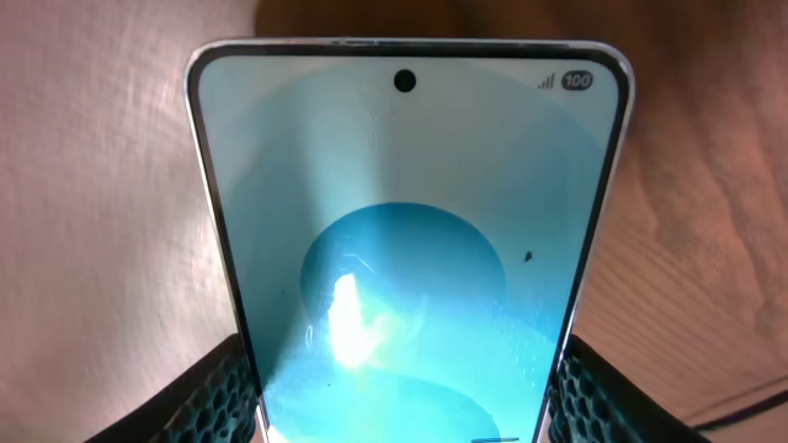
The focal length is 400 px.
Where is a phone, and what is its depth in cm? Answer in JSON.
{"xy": [409, 158], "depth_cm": 6.4}
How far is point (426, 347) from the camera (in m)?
0.08
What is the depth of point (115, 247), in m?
0.10
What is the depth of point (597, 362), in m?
0.08
